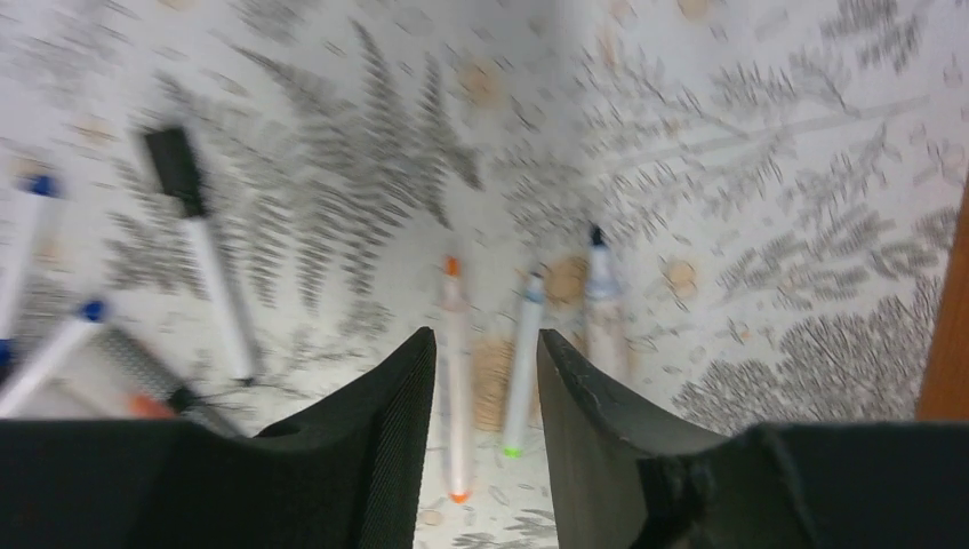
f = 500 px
**Question:** How far into the scene is the blue cap near (41,182), counting from the camera, in metres?
**Answer:** 0.182

**Question:** What advance is still needed to bring the fingertips level with the white pen near (533,303), in metres?
**Answer:** 0.039

**Question:** The white pen near (533,303) sideways from the fingers: how far, in metres? Use signs: + is right.
**Answer:** +0.018

**Question:** Is the orange cap near (453,265) within 0.009 m of the gripper's line of approach?
**Answer:** no

**Question:** from the fingertips, is the black pen cap near (169,148) under 0.06 m away
**Answer:** no

**Question:** left or right of the jaws: the blue cap near (41,182)
**Answer:** left

**Question:** How far in front of the tool tip does the orange cap near (453,265) sit along the gripper's axis, ignoring sideways offset, in metres?
**Answer:** 0.045

